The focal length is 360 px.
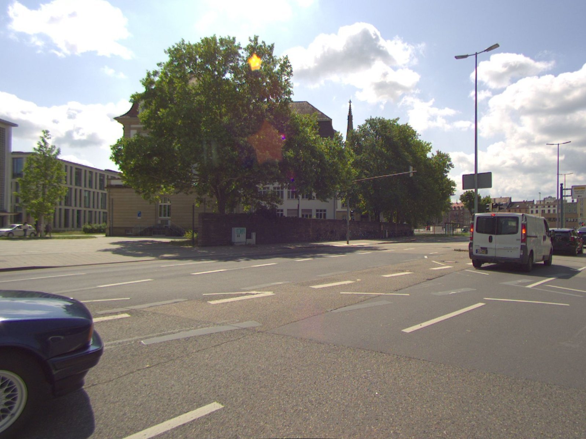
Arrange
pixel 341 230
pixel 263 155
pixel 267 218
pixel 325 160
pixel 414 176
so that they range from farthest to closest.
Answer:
1. pixel 414 176
2. pixel 341 230
3. pixel 267 218
4. pixel 325 160
5. pixel 263 155

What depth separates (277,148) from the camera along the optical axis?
25.0 m

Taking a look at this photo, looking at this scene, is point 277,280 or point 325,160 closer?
point 277,280

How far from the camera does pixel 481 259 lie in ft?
40.2

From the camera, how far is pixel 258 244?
27.0 meters

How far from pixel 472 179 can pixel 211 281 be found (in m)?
19.6

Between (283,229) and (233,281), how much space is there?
23.6 meters

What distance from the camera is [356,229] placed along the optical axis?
44.1 meters

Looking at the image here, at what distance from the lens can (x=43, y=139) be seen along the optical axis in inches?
1282

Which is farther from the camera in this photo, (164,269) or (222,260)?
(222,260)

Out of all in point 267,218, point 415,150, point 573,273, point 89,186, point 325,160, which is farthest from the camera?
point 89,186

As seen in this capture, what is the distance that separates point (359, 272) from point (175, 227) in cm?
3571

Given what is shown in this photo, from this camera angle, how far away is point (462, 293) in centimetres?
749

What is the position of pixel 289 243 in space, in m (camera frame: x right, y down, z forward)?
(-0.26, 1.87, 29.19)

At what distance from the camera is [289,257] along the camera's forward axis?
16.7m

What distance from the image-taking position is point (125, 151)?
24.2 metres

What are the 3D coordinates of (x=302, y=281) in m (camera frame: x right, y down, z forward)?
(0.23, 1.48, 8.91)

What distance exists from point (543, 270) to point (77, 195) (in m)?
77.3

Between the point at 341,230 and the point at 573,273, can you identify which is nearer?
the point at 573,273

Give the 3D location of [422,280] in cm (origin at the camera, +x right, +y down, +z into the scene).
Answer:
(340, 153, 937)

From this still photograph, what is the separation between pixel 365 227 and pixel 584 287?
3965 centimetres

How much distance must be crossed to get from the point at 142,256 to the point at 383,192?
34656 millimetres

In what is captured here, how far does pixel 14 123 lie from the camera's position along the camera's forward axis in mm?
43877
